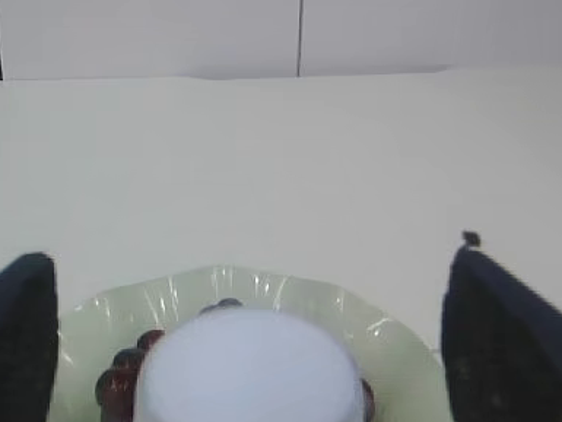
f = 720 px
In the gripper's frame, the white cap sits relative to its pointing line, up or down, at 12 millimeters down.
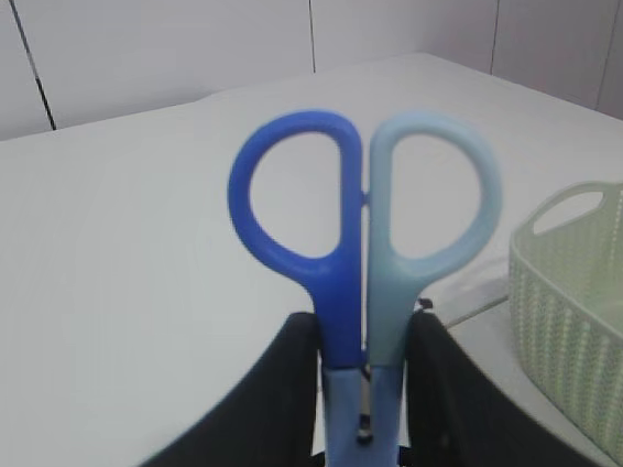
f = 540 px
In the gripper's frame, the scissors at pixel x=330, y=280 sits relative to its pointing line, up or down, at 20 millimeters up.
